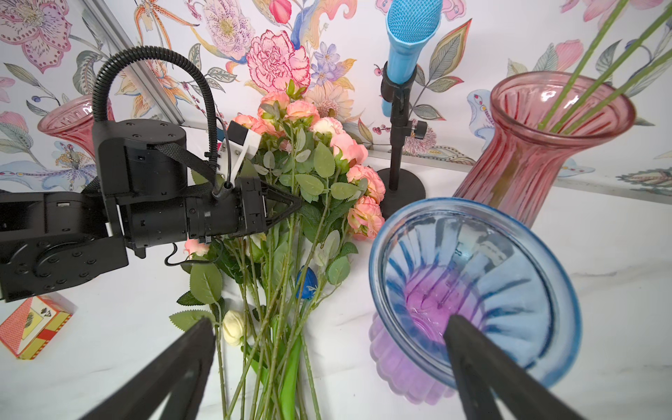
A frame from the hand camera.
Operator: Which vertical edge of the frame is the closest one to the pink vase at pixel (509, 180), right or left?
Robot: right
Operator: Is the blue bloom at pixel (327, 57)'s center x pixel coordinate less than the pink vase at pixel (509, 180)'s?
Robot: yes
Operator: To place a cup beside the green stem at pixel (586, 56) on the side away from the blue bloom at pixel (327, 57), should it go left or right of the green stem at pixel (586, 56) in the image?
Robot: right
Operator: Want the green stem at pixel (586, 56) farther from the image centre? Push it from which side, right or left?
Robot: left
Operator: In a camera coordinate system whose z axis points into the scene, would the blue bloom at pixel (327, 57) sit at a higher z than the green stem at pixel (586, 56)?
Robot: yes
